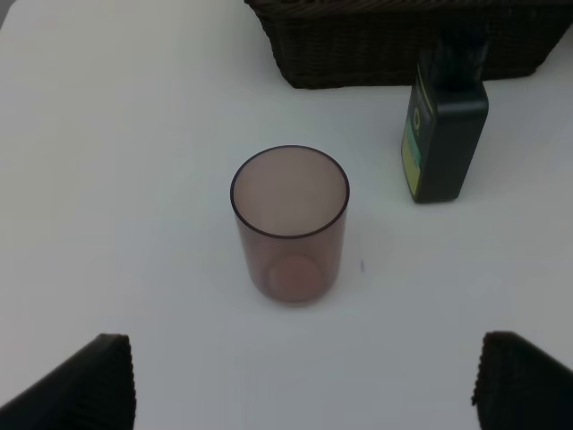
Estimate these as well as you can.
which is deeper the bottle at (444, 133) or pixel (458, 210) pixel (458, 210)
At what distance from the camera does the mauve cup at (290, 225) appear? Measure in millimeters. 382 mm
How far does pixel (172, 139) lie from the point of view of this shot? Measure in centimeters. 46.5 cm
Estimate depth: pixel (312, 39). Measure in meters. 0.445 m
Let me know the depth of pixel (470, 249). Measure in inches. 15.6 in
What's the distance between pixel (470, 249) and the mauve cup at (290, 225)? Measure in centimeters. 13.3 cm
